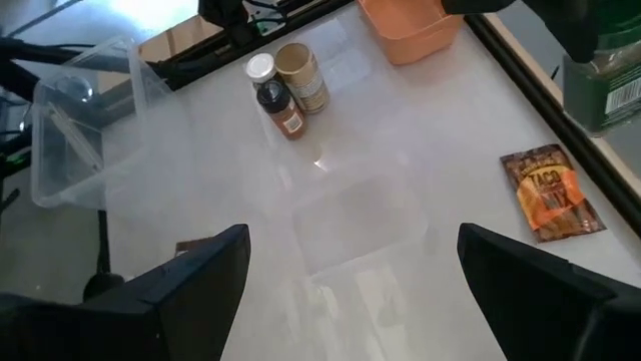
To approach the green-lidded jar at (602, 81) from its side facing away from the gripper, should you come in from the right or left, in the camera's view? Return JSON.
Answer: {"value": "right"}
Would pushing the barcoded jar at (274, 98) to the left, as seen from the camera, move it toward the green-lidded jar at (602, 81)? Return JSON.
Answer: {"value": "no"}
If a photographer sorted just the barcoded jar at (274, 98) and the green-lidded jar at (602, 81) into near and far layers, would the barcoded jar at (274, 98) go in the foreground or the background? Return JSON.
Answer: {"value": "the background"}
